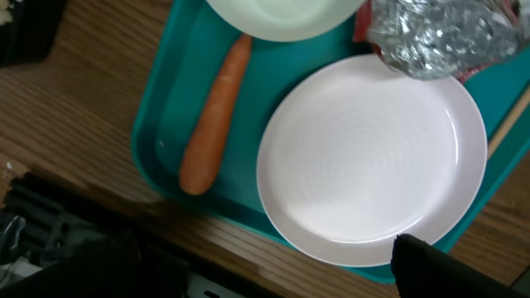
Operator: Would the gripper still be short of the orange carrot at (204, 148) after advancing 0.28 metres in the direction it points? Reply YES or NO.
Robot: NO
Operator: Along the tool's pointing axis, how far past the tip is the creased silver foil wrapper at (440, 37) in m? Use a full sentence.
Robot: The remaining forward travel before the fingers are even with the creased silver foil wrapper at (440, 37) is 0.11 metres.
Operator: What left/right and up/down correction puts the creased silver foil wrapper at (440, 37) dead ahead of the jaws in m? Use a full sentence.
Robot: Aiming the tool tip at the creased silver foil wrapper at (440, 37) without moving forward requires 0.11 metres to the right and 0.06 metres up.
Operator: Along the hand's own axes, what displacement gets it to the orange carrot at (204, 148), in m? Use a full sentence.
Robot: In gripper coordinates, the offset from the fingertips to the orange carrot at (204, 148) is 0.05 metres to the left, 0.02 metres down and 0.12 metres forward.
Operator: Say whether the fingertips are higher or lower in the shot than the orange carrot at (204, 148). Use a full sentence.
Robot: The fingertips are lower in the shot.
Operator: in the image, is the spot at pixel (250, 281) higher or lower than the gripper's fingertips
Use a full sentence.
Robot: In the image, the spot at pixel (250, 281) appears lower than the gripper's fingertips.
